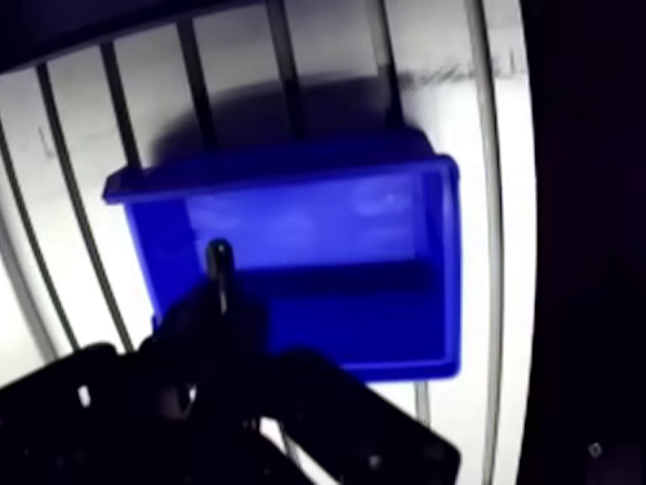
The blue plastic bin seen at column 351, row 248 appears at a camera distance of 28 centimetres.
